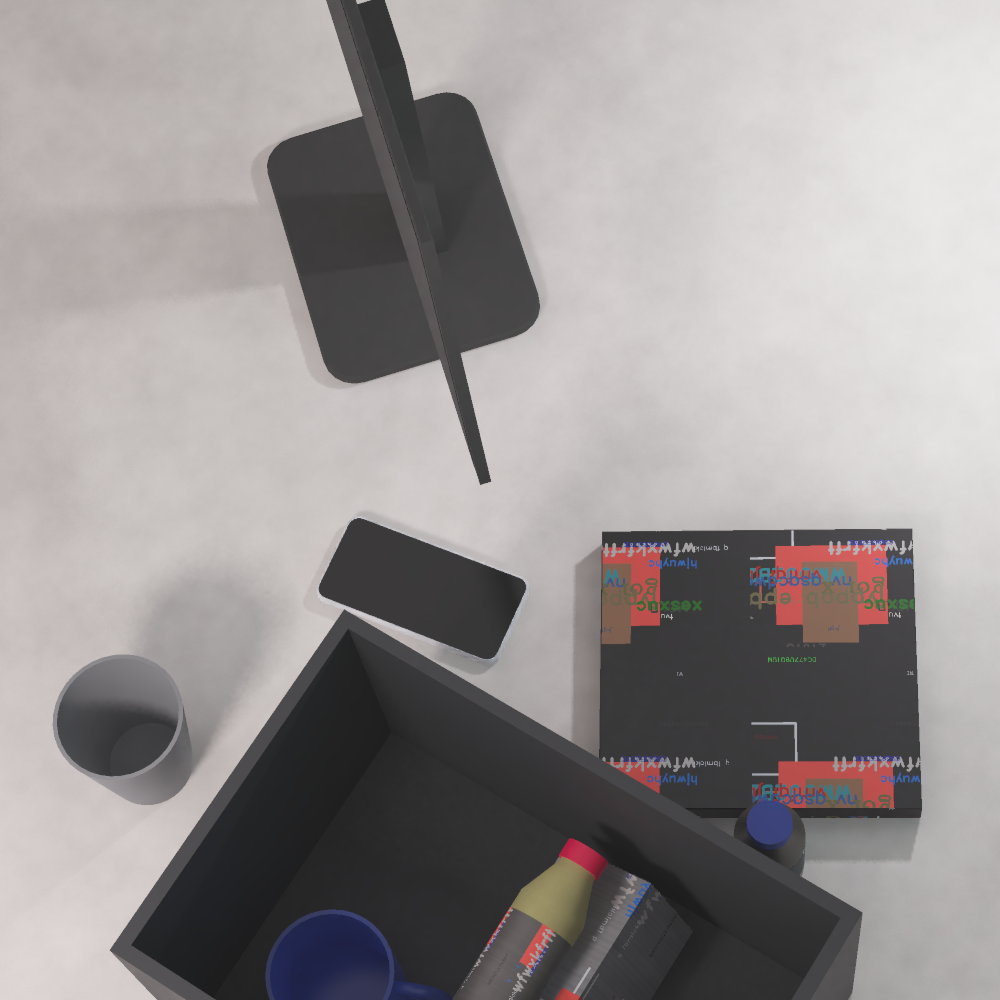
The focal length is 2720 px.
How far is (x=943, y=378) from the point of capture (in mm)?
2007

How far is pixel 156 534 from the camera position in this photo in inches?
79.36

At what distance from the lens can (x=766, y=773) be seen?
6.166 ft

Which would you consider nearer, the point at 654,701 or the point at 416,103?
the point at 654,701

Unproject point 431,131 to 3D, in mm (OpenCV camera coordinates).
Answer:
(-53, -287, 2116)

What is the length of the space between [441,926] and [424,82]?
679 mm

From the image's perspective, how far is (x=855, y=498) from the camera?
1.976m

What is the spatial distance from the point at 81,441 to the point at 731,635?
0.516 meters

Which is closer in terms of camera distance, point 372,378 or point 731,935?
point 731,935

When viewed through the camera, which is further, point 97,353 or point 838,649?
point 97,353

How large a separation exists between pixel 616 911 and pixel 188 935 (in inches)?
10.97

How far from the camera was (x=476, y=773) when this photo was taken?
74.32 inches

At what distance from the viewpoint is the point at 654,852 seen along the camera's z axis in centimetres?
177.7

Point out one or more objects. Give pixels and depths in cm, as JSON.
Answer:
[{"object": "phone", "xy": [423, 590], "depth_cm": 197.0}, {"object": "bottle", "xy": [536, 930], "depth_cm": 173.9}]

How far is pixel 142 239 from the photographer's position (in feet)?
6.934

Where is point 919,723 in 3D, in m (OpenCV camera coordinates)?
(0.294, 0.157, 1.907)

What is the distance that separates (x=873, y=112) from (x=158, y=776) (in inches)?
29.65

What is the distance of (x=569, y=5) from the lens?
2.160 metres
